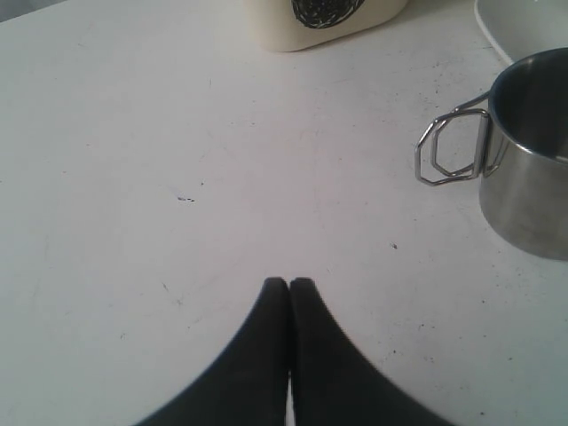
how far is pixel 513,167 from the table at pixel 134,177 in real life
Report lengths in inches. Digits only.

10.4

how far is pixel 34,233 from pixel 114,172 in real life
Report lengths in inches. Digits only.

2.9

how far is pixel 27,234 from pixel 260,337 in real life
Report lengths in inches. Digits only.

12.1

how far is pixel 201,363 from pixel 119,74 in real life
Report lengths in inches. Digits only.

13.1

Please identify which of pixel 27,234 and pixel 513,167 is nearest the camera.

pixel 513,167

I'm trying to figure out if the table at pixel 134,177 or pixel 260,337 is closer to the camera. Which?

pixel 260,337

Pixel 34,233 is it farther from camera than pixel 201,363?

Yes

